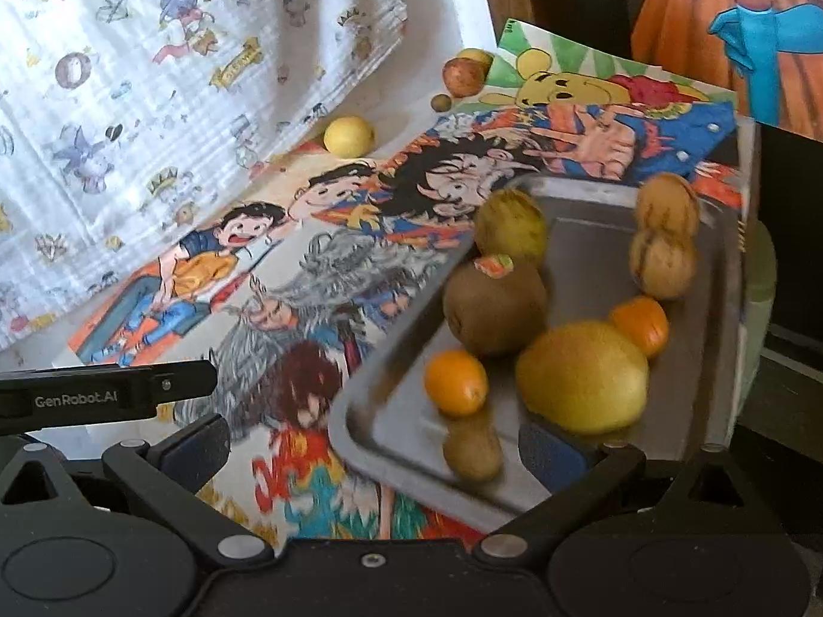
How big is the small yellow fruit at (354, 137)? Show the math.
Actual size ~ 6.1 cm
Edge pixels: (323, 137), (374, 137)
Apparent size = 374 - 323 = 51 px
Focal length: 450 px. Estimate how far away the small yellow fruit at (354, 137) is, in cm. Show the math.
Distance = focal length * actual size / apparent size = 450 * 6.1 / 51 = 53.8 cm
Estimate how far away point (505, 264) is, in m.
0.244
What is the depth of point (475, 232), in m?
0.305
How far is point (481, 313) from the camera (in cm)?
23.6
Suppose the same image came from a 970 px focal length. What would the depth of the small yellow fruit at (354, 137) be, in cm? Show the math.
Distance = focal length * actual size / apparent size = 970 * 6.1 / 51 = 116.0 cm
